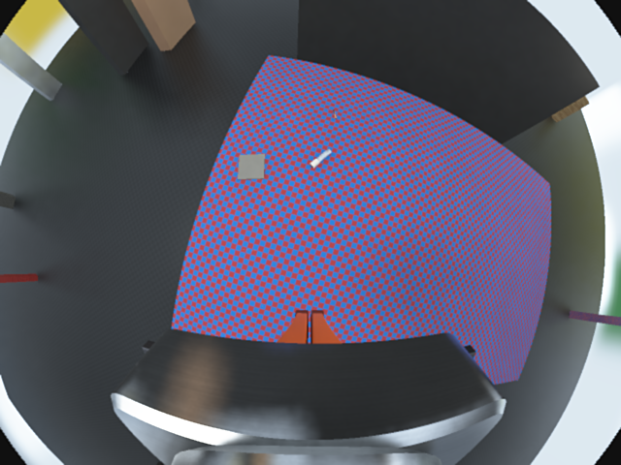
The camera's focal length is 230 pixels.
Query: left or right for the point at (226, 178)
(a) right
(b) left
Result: (b) left
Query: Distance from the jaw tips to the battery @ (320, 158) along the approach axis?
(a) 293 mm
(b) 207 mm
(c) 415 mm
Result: (a) 293 mm
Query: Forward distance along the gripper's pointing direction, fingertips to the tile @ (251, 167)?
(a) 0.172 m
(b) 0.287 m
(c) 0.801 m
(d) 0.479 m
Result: (b) 0.287 m
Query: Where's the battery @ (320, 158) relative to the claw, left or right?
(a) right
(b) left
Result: (a) right
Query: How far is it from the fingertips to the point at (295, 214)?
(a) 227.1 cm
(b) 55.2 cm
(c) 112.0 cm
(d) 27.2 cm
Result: (d) 27.2 cm
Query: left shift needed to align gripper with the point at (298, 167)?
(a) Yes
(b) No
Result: (a) Yes
